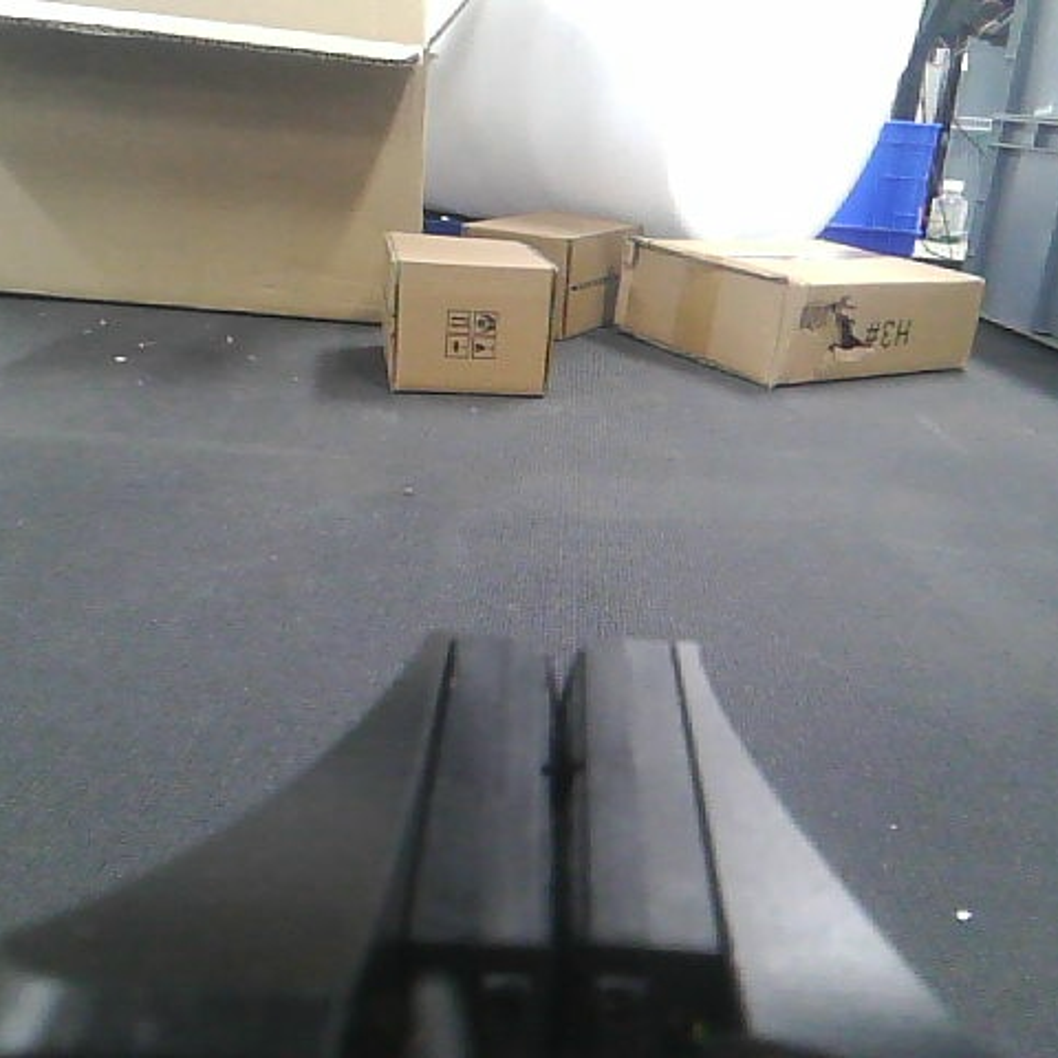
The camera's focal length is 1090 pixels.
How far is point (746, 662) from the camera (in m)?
0.450
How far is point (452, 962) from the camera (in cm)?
7.4
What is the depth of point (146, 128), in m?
0.912
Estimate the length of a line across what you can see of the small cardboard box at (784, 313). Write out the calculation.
Physical span ≈ 32.0 cm
Endpoints: (618, 311), (977, 316)
Span in the image = √((977 - 618)² + (316 - 311)²) = 359 px
